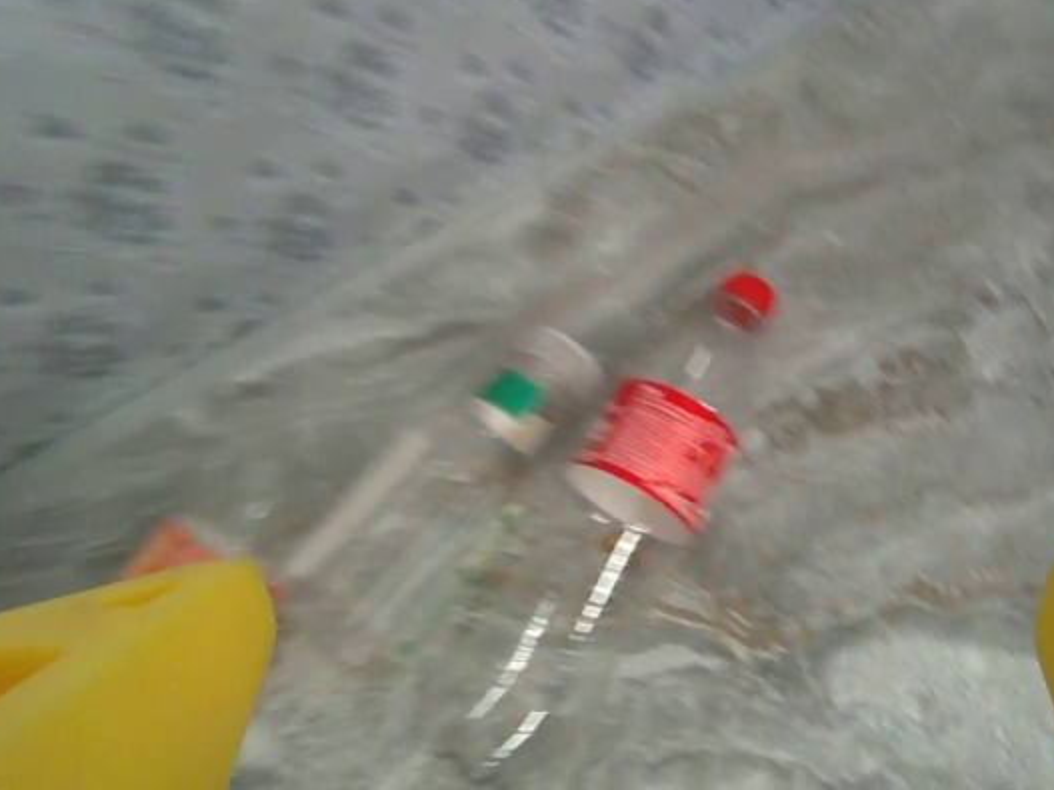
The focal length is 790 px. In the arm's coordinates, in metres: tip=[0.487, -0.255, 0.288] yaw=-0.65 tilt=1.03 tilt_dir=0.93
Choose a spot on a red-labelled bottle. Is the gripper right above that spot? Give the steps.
Red-labelled bottle: at (651, 457)
Where the gripper would land: (657, 761)
Offset right in the image ~ -0.002 m
Offset up in the image ~ 0.104 m
Image right, in the arm's axes = (cos(yaw), sin(yaw)) = (cos(-0.65), sin(-0.65)) = (0.796, -0.605)
Image up, in the arm's axes = (-sin(yaw), cos(yaw)) = (0.605, 0.796)
Move = offset right * image right + offset up * image up = -0.002 * (0.796, -0.605) + 0.104 * (0.605, 0.796) = (0.061, 0.084) m
Target = tip + move = (0.487, -0.255) + (0.061, 0.084) = (0.548, -0.171) m
Length of the move = sqrt(0.061**2 + 0.084**2) = 0.104 m
Lined up (within 0.02 m)? 0.104 >= 0.02, so no
